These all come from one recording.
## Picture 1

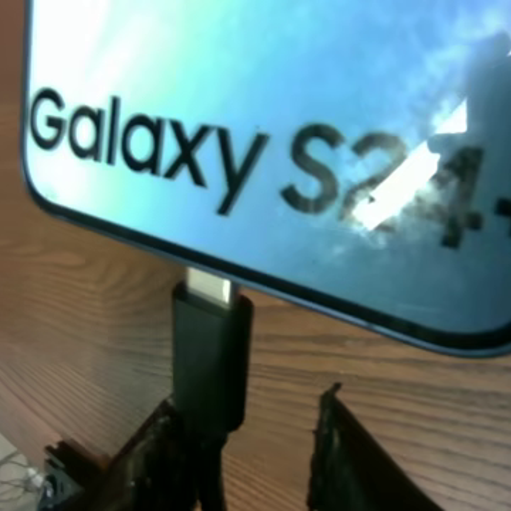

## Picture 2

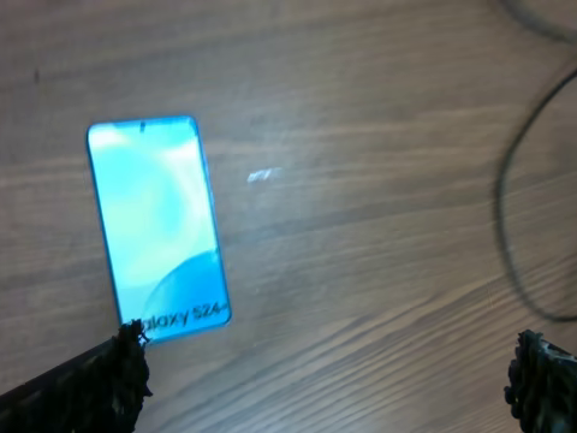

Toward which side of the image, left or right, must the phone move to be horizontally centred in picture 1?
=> left
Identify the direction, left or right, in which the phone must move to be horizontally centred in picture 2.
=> right
